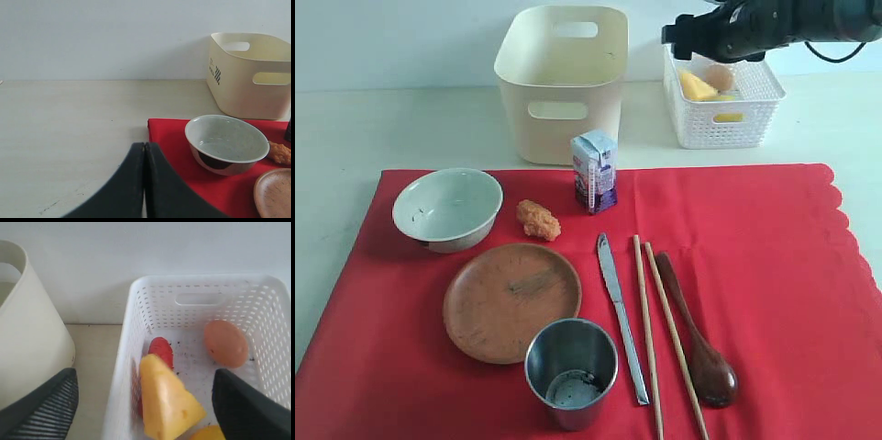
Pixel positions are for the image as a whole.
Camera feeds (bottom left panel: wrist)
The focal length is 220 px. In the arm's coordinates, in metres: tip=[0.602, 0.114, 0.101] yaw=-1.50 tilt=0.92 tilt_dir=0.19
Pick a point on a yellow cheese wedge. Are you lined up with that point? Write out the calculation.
Yellow cheese wedge: at (168, 399)
Going straight down, the gripper lands at: (157, 410)
Offset right in the image ≈ 0.009 m
Offset up in the image ≈ 0.008 m
Image right, in the arm's axes = (cos(yaw), sin(yaw)) = (cos(-1.50), sin(-1.50)) = (0.071, -0.997)
Image up, in the arm's axes = (-sin(yaw), cos(yaw)) = (0.997, 0.071)
Move = offset right × image right + offset up × image up = 0.009 × (0.071, -0.997) + 0.008 × (0.997, 0.071) = (0.009, -0.008) m
Goal = tip + move = (0.602, 0.114) + (0.009, -0.008) = (0.611, 0.106) m
Distance to move = √(0.009² + (-0.008)²) = 0.012 m
Lined up (within 0.02 m)? 0.012 < 0.02, so yes
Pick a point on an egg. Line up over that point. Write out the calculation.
Egg: at (225, 343)
Going straight down, the gripper lands at: (157, 410)
Offset right in the image ≈ 0.071 m
Offset up in the image ≈ 0.072 m
Image right, in the arm's axes = (cos(yaw), sin(yaw)) = (cos(-1.50), sin(-1.50)) = (0.071, -0.997)
Image up, in the arm's axes = (-sin(yaw), cos(yaw)) = (0.997, 0.071)
Move = offset right × image right + offset up × image up = 0.071 × (0.071, -0.997) + 0.072 × (0.997, 0.071) = (0.077, -0.066) m
Goal = tip + move = (0.602, 0.114) + (0.077, -0.066) = (0.679, 0.048) m
Distance to move = √(0.077² + (-0.066)²) = 0.101 m
Lined up already (within 0.02 m)? 0.101 ≥ 0.02, so no
